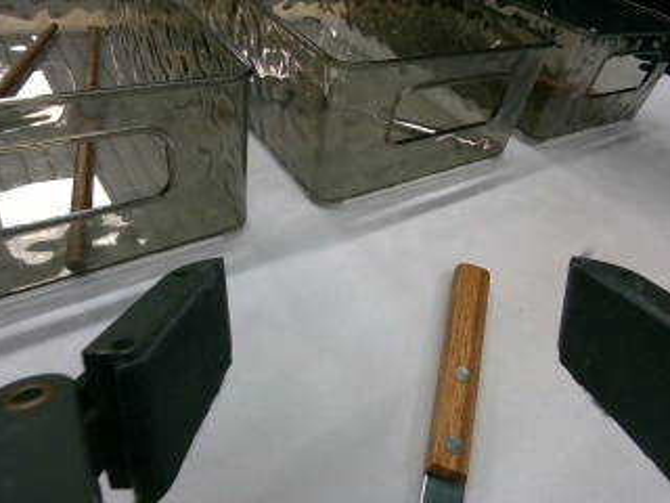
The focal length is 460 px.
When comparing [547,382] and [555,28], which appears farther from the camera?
[555,28]

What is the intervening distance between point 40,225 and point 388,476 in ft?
0.48

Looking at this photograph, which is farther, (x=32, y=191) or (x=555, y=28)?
(x=555, y=28)

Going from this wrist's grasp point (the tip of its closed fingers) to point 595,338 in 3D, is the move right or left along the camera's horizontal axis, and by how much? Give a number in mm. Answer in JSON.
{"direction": "right", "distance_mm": 33}

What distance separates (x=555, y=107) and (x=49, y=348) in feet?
1.04

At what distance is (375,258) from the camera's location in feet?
0.71

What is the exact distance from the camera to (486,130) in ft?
0.89

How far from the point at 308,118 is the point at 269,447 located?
0.14 m

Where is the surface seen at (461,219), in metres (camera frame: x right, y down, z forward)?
(0.071, -0.018, 0.249)

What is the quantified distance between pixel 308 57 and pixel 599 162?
238 mm

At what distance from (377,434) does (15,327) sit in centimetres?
13.4

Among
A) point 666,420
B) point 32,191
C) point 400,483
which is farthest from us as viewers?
point 32,191

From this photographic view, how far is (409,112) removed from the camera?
1.064ft

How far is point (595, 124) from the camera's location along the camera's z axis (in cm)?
34.9

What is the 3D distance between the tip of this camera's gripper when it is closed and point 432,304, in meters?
0.09

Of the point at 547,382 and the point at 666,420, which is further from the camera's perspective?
the point at 547,382

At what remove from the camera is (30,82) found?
0.946 feet

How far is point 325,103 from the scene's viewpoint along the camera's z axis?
200 millimetres

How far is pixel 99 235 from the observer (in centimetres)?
17.7

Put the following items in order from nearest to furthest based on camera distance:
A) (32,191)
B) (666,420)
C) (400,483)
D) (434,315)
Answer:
(666,420)
(400,483)
(434,315)
(32,191)

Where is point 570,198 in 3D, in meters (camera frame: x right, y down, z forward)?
(0.149, -0.034, 0.279)

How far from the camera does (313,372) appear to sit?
0.17 m

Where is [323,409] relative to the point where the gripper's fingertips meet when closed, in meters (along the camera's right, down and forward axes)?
(-0.020, 0.048, 0.047)

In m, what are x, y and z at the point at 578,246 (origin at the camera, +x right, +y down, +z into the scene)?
(0.136, -0.003, 0.245)

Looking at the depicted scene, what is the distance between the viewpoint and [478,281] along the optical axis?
19.9 cm

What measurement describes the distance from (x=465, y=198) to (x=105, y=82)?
240 mm

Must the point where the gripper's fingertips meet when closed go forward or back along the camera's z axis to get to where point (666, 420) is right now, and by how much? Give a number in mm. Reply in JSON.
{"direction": "back", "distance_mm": 45}
